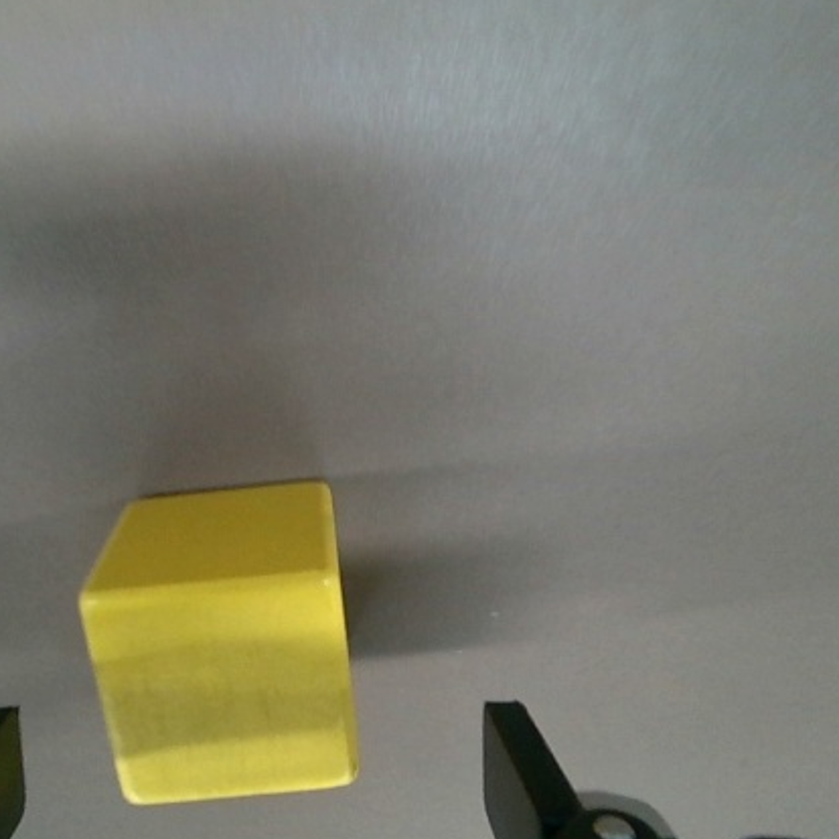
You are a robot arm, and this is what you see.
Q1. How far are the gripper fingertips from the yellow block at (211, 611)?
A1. 1.2 inches

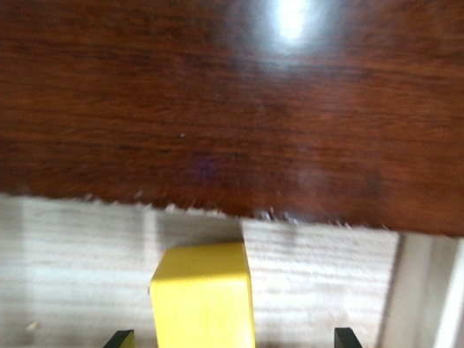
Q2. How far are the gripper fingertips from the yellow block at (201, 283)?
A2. 1.2 inches

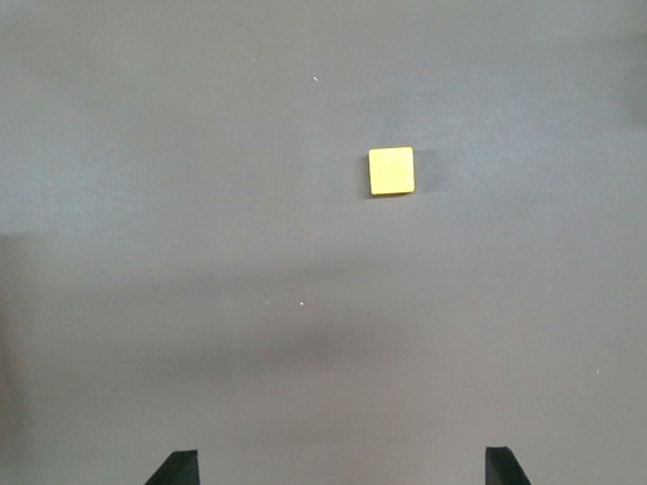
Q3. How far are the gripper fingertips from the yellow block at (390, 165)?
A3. 16.9 inches

